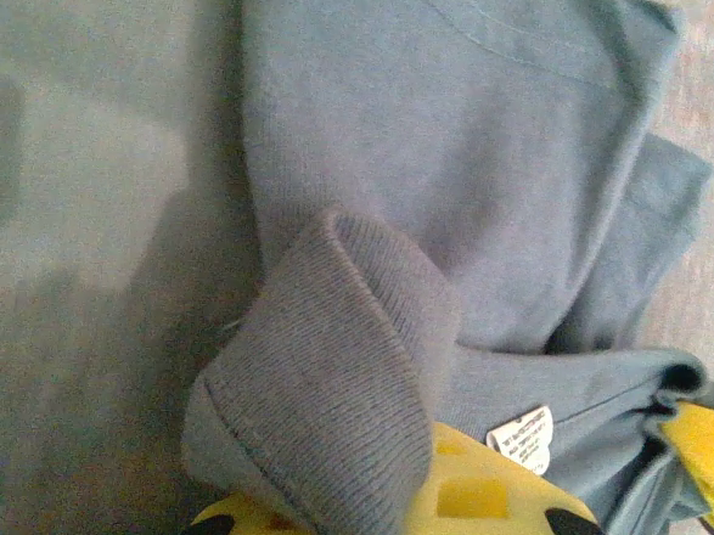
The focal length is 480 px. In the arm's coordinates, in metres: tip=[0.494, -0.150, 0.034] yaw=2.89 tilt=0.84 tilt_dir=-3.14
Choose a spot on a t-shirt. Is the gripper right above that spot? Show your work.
T-shirt: at (462, 131)
Going straight down, the gripper lands at: (331, 422)
Gap right in the image ≈ 0.047 m
Gap up in the image ≈ 0.062 m
Image right, in the arm's axes = (cos(yaw), sin(yaw)) = (cos(2.89), sin(2.89)) = (-0.969, 0.249)
Image up, in the arm's axes = (-sin(yaw), cos(yaw)) = (-0.249, -0.969)
Move = gap right × image right + gap up × image up = 0.047 × (-0.969, 0.249) + 0.062 × (-0.249, -0.969) = (-0.061, -0.048) m
New position = tip + move = (0.494, -0.150) + (-0.061, -0.048) = (0.433, -0.198) m
Length of the move = √((-0.061)² + (-0.048)²) = 0.078 m
Lined up (within 0.02 m)? 0.078 ≥ 0.02, so no
